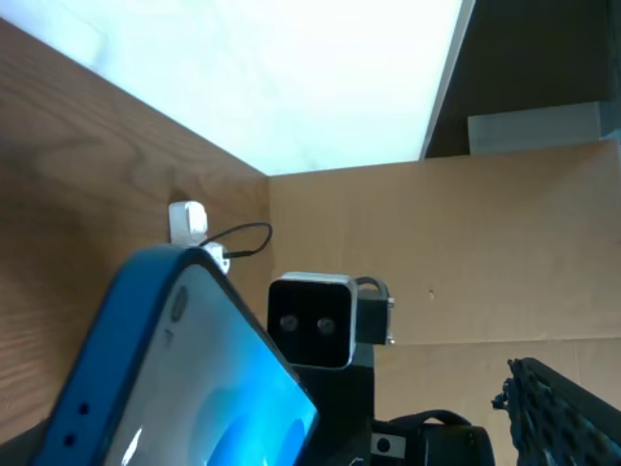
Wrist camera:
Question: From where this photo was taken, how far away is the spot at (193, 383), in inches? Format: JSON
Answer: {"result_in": 2.5}

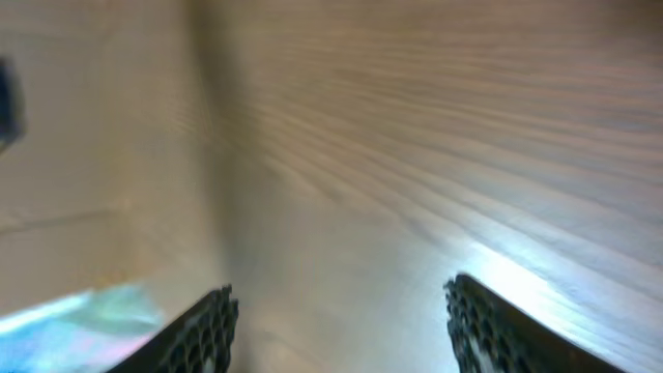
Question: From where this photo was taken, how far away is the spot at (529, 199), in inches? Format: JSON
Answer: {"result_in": 7.0}

